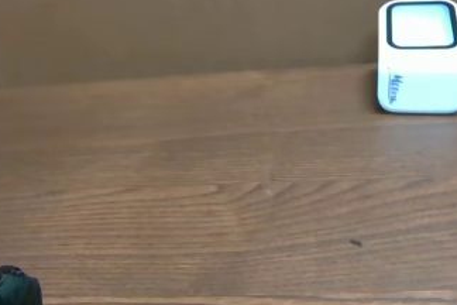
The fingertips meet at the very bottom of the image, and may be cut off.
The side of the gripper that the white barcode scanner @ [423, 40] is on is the right.
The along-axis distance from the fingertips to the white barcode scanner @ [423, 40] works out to 39.9cm.
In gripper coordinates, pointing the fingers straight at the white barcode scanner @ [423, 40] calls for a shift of 17.9cm right and 5.0cm down.
